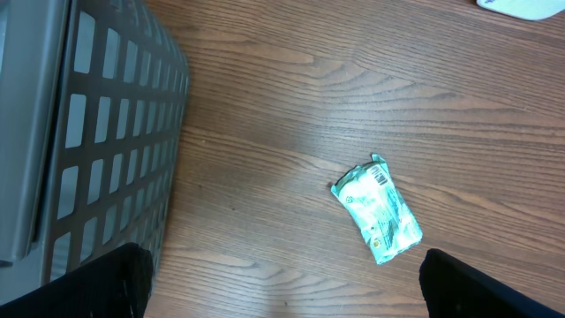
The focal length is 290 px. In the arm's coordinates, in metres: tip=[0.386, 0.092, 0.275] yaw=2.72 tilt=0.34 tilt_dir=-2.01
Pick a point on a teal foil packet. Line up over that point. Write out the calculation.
Teal foil packet: at (364, 190)
Going straight down, the gripper lands at: (282, 160)
Offset right in the image ≈ 0.102 m
Offset up in the image ≈ -0.034 m
Image right, in the arm's axes = (cos(yaw), sin(yaw)) = (cos(2.72), sin(2.72)) = (-0.912, 0.409)
Image up, in the arm's axes = (-sin(yaw), cos(yaw)) = (-0.409, -0.912)
Move = offset right × image right + offset up × image up = 0.102 × (-0.912, 0.409) + (-0.034) × (-0.409, -0.912) = (-0.079, 0.073) m
Target = tip + move = (0.386, 0.092) + (-0.079, 0.073) = (0.307, 0.165) m
Distance to move = √((-0.079)² + 0.073²) = 0.108 m
Lined up before the move (within 0.02 m)? 0.108 ≥ 0.02, so no
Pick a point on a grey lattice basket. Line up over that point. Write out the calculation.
Grey lattice basket: at (122, 83)
Going straight down, the gripper lands at: (282, 160)
Offset right in the image ≈ -0.097 m
Offset up in the image ≈ 0.069 m
Image right, in the arm's axes = (cos(yaw), sin(yaw)) = (cos(2.72), sin(2.72)) = (-0.912, 0.409)
Image up, in the arm's axes = (-sin(yaw), cos(yaw)) = (-0.409, -0.912)
Move = offset right × image right + offset up × image up = -0.097 × (-0.912, 0.409) + 0.069 × (-0.409, -0.912) = (0.060, -0.103) m
Target = tip + move = (0.386, 0.092) + (0.060, -0.103) = (0.446, -0.011) m
Distance to move = √(0.060² + (-0.103)²) = 0.119 m
Lined up before the move (within 0.02 m)? 0.119 ≥ 0.02, so no
